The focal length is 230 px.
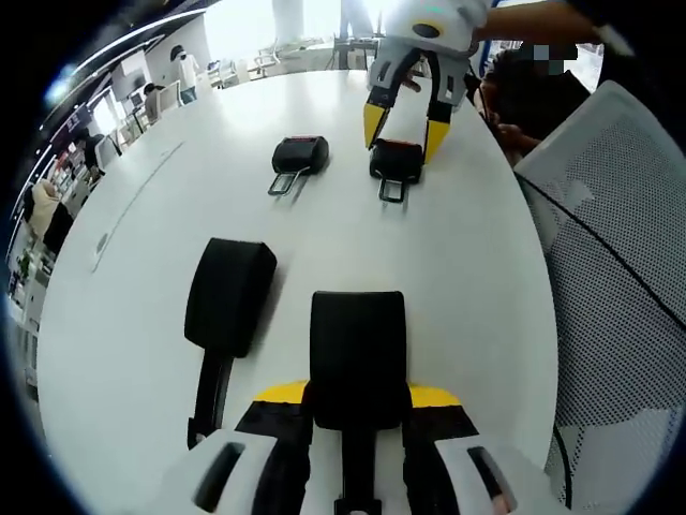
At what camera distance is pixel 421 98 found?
325 millimetres

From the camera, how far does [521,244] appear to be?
17.0 cm

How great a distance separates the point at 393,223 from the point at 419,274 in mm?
47

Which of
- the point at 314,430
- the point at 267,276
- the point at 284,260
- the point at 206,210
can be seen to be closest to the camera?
the point at 314,430

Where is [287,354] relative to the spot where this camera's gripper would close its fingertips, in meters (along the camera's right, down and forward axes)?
(-0.045, -0.009, 0.016)

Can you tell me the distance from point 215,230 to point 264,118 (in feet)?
0.77

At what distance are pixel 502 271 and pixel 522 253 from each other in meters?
0.04

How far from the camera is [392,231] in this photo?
0.17 meters

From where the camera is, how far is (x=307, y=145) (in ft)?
0.63

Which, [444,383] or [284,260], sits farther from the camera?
[284,260]

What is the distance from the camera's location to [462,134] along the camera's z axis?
0.844ft

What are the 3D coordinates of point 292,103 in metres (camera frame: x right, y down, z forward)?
(-0.109, -0.302, 0.306)

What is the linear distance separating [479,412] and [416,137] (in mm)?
294

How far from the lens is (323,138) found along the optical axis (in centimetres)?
19.9

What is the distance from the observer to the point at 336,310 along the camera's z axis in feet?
0.35

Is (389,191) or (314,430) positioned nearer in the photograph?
(314,430)

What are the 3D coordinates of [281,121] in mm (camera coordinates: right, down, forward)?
(-107, -227, 268)

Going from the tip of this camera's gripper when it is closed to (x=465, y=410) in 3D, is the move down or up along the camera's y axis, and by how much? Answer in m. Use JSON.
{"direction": "down", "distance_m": 0.028}

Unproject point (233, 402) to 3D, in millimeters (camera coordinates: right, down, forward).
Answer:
(-78, 83, 115)

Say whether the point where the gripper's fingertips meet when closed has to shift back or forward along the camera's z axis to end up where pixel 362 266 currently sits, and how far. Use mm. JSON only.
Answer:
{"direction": "forward", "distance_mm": 44}

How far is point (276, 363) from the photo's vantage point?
0.13 m

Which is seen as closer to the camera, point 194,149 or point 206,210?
point 206,210

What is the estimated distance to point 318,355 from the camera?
0.10m

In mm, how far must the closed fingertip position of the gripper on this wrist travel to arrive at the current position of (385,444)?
46

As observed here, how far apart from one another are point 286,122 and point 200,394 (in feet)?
1.11

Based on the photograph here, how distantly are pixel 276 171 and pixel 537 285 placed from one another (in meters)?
0.27

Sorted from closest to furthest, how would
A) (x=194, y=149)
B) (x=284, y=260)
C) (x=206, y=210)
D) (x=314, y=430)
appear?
(x=314, y=430), (x=284, y=260), (x=206, y=210), (x=194, y=149)
